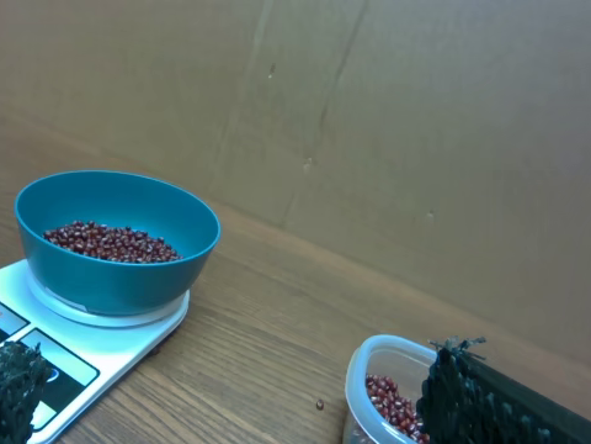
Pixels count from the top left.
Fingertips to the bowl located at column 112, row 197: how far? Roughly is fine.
14 inches.
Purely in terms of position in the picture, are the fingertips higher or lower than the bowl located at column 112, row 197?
Lower.
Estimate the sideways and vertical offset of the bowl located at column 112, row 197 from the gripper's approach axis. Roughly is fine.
Left: 5 inches, then down: 3 inches.
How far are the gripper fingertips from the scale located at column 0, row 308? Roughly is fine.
11 inches.
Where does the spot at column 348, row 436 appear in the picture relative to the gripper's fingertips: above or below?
Below.
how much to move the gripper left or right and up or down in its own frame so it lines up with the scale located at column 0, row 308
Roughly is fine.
Left: 7 inches, then down: 5 inches.
